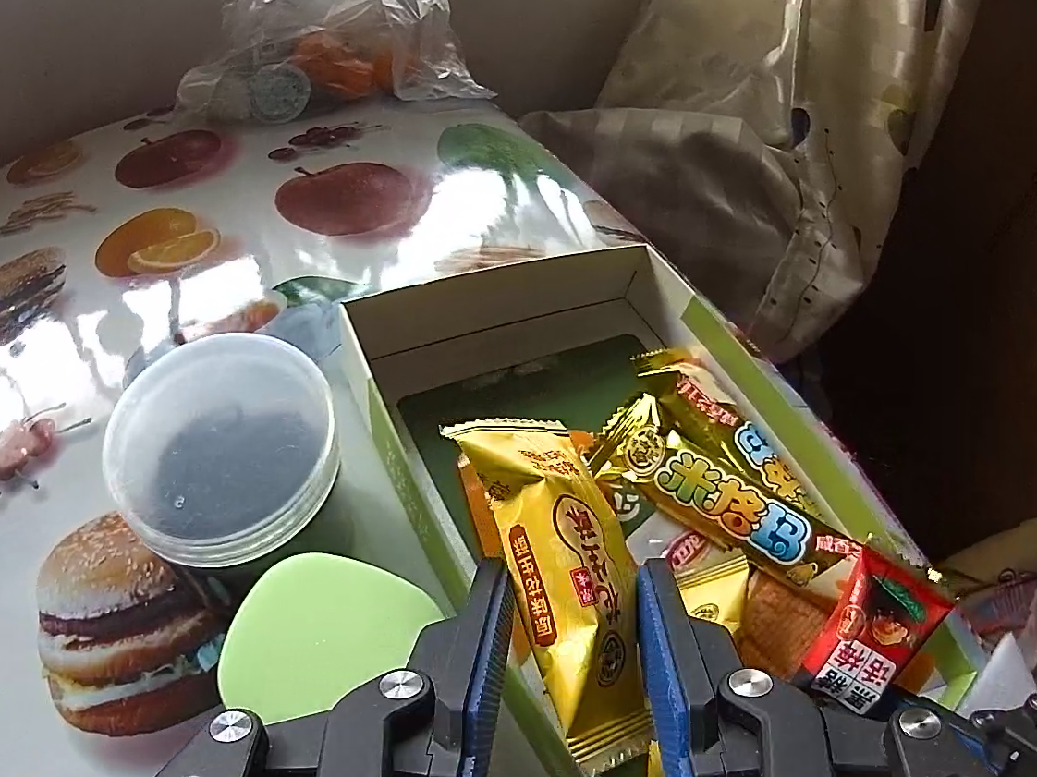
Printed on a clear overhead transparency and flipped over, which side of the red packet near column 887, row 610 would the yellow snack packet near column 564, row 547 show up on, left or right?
right
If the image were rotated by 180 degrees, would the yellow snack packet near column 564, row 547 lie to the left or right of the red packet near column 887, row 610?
right
